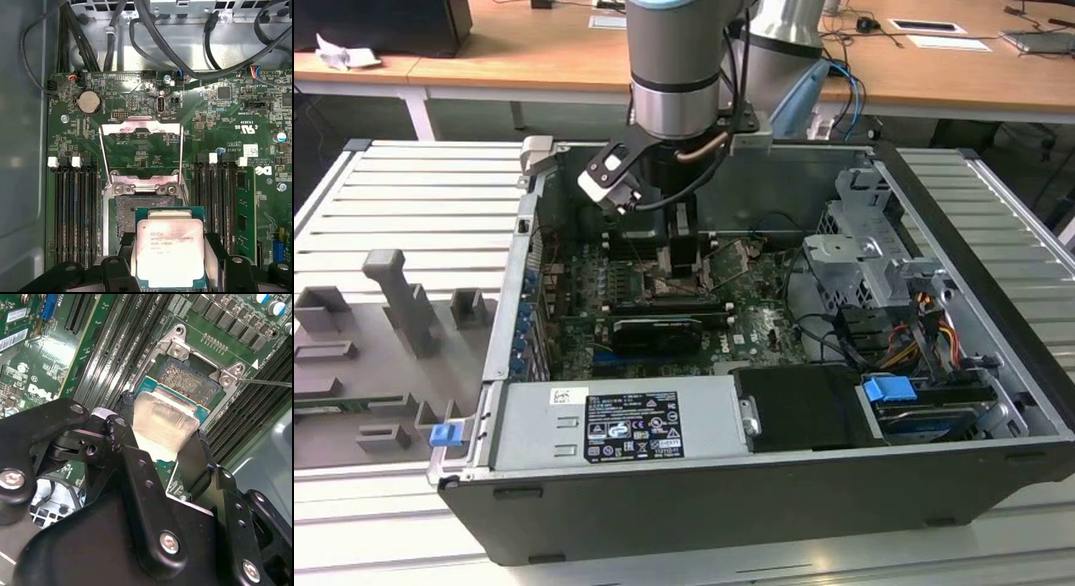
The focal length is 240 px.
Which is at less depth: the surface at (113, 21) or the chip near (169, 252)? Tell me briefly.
Closer: the chip near (169, 252)

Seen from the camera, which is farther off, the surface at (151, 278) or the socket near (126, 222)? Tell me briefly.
The socket near (126, 222) is more distant.

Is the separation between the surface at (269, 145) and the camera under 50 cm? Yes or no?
Yes

